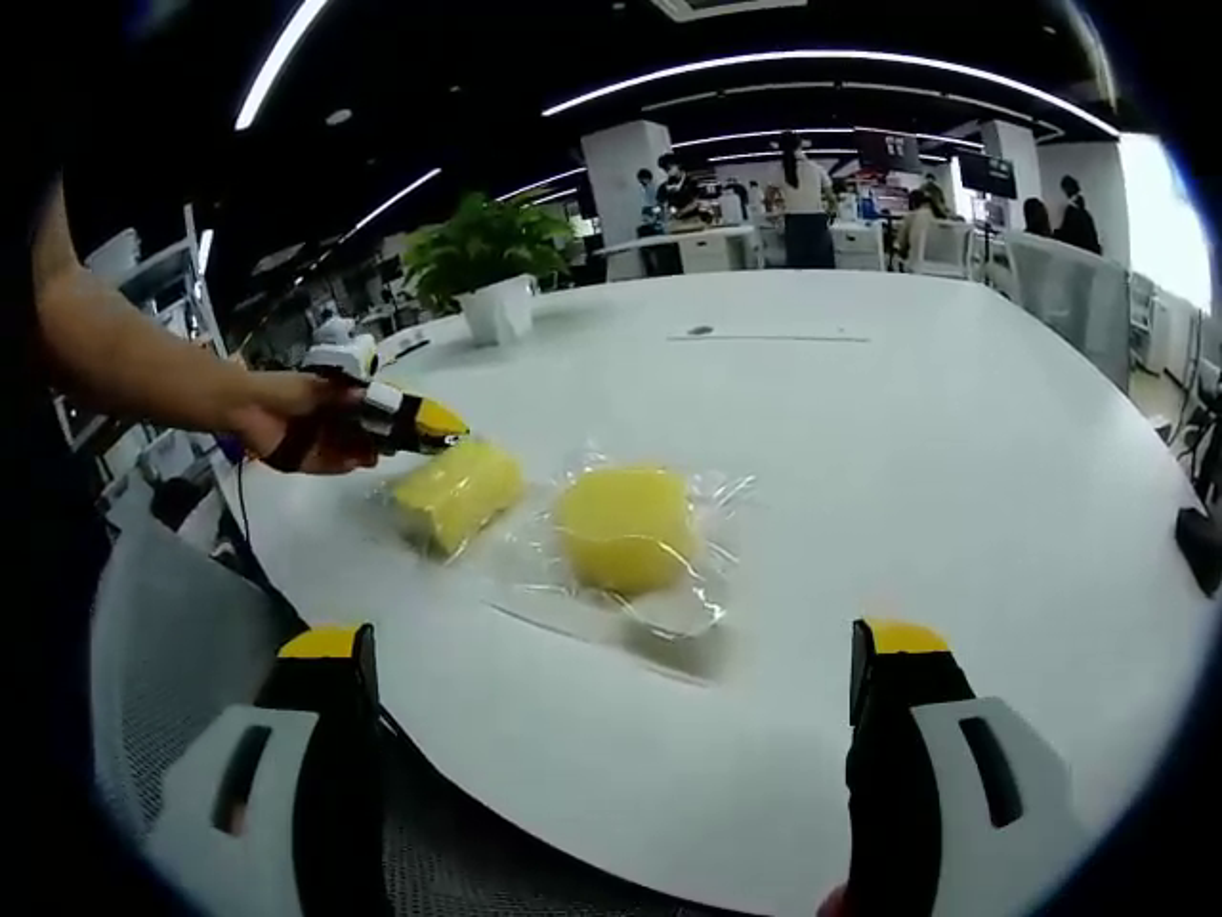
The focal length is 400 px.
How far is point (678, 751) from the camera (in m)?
0.134
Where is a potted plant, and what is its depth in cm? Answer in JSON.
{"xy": [482, 258], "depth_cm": 69.3}
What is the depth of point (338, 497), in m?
0.396
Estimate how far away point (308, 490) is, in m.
0.439
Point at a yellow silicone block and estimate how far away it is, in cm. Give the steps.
Pixel: (625, 516)
Endpoints: (562, 543), (689, 517)
Span in pixels = √((689 - 562)² + (543 - 517)²) = 130 px
Actual span ≈ 7.4 cm
Depth = focal length · actual span / span in pixels = 400 · 7.4 / 130 = 22.8 cm
